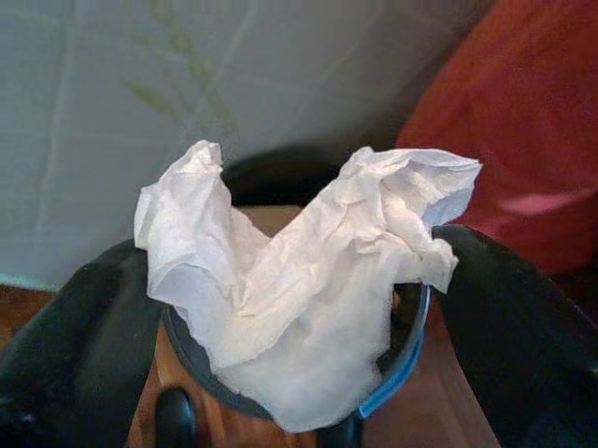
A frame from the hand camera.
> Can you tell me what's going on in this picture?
A crumpled white tissue sits between two black gripper fingers above a dark round object with a blue edge, with something red on the right and a pale patterned surface behind.
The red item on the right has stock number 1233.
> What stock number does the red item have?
1233
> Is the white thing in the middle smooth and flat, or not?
No, it is crumpled and creased.
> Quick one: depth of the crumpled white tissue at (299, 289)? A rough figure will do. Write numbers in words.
ninety millimetres
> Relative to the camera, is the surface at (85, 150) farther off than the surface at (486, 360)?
yes
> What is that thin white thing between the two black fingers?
A tissue or paper towel
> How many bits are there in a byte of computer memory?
Eight
